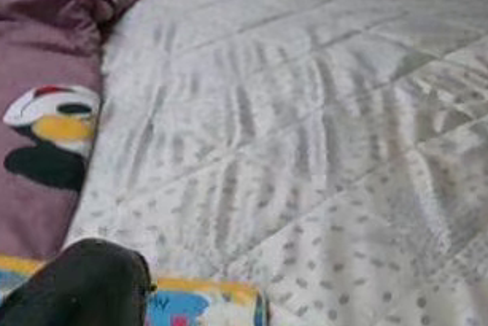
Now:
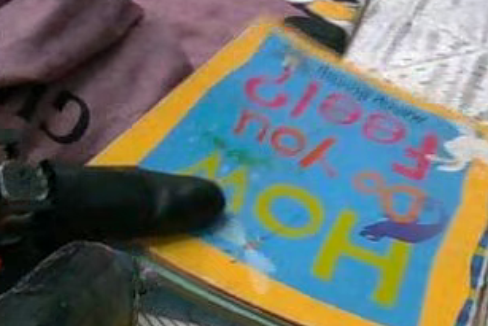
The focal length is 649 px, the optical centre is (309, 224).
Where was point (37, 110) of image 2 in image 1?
out of view
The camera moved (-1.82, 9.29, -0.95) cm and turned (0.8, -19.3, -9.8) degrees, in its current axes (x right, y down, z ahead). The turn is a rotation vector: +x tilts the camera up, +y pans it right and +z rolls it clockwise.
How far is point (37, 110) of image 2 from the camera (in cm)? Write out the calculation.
In image 1: out of view, so can't triangulate
Depth by eye ≈ 30.4 cm
